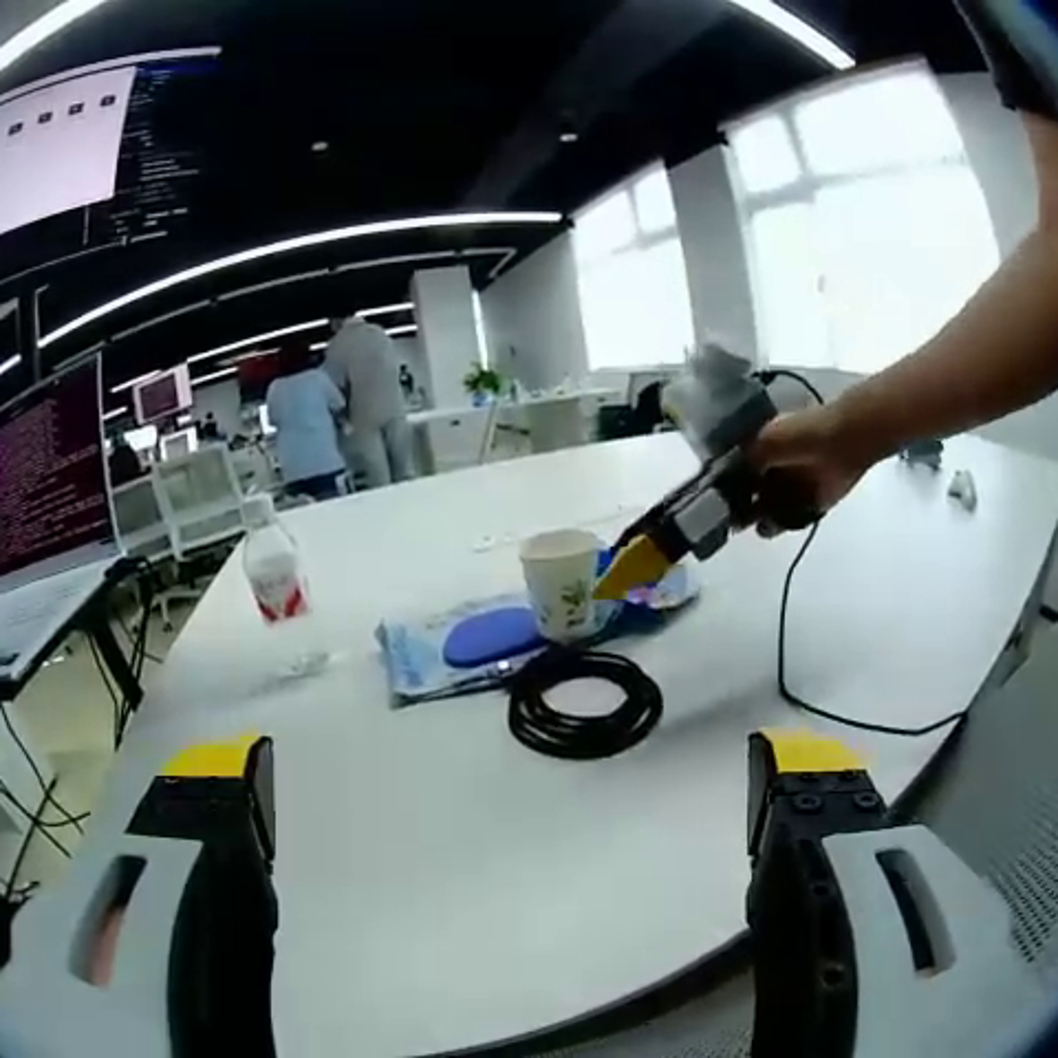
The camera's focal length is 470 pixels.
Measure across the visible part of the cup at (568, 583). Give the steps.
Actual size ≈ 10.4 cm
Edges: (553, 529), (583, 638)
Size in the image = √((583 − 553)² + (638 − 529)²) = 113 px
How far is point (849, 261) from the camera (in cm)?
164.7
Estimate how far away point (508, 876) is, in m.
0.209
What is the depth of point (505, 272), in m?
5.678
